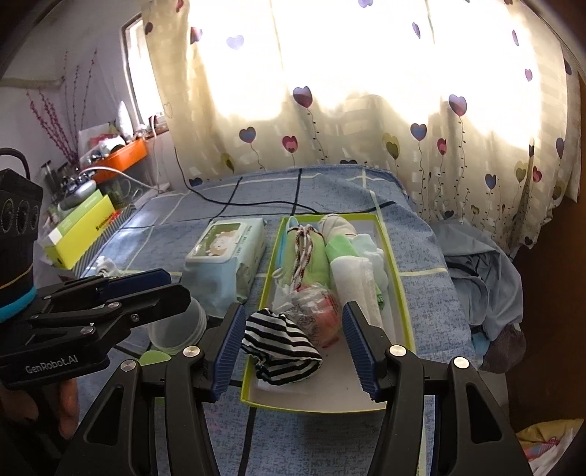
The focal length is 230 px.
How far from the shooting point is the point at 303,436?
0.508 ft

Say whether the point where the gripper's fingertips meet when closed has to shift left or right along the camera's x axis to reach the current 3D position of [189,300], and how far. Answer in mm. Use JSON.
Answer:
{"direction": "left", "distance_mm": 65}

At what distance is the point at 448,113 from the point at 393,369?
68.0 cm

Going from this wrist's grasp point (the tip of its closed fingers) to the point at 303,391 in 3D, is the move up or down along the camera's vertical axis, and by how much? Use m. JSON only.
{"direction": "down", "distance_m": 0.104}

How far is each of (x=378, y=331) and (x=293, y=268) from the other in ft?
0.574

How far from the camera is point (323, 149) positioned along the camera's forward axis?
0.599 meters

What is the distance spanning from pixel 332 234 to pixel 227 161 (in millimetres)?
477

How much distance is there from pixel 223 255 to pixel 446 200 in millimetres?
688

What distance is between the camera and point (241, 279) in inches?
10.42

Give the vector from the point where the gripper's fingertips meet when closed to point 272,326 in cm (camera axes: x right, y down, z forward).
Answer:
(-1.9, 3.3, 6.3)

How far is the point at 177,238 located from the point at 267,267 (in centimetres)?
23.1

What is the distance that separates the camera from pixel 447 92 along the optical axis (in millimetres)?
390

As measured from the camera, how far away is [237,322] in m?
0.104

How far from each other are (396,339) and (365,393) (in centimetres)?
6.4

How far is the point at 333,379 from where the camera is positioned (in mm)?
194

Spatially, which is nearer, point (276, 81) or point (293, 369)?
point (293, 369)

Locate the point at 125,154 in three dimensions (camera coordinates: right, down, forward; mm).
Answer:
(-579, -329, 573)

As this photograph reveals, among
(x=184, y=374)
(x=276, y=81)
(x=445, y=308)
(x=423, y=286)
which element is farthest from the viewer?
(x=276, y=81)

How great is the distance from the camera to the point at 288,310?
0.226m

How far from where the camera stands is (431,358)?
18.7cm

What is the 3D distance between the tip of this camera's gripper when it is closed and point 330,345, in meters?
0.121

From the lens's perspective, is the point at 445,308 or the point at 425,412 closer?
the point at 425,412

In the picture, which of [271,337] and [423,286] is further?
[423,286]

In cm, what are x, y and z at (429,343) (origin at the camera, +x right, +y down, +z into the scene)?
(15.1, 10.5, 20.0)

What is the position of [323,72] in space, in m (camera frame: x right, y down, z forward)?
(0.080, -0.450, 0.441)

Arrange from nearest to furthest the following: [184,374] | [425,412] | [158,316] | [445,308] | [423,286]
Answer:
[184,374] → [158,316] → [425,412] → [445,308] → [423,286]

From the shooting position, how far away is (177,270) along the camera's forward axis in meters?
0.354
